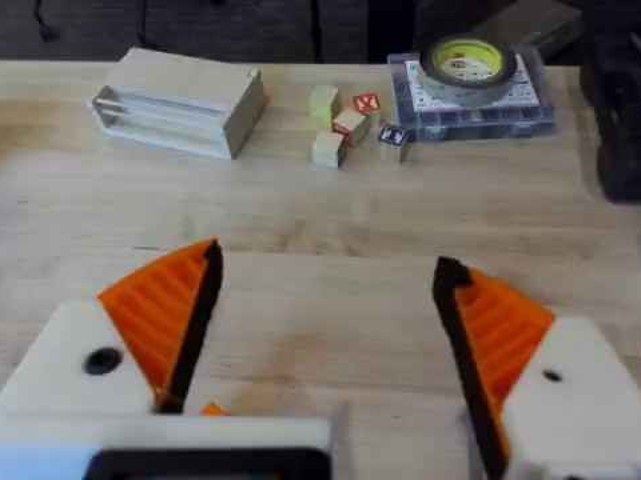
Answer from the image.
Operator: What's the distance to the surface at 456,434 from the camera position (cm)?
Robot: 41.0 cm
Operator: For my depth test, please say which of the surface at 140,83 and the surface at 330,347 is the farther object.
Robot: the surface at 140,83
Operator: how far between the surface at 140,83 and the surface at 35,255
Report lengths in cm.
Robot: 23.9 cm
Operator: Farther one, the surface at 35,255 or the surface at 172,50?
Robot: the surface at 172,50
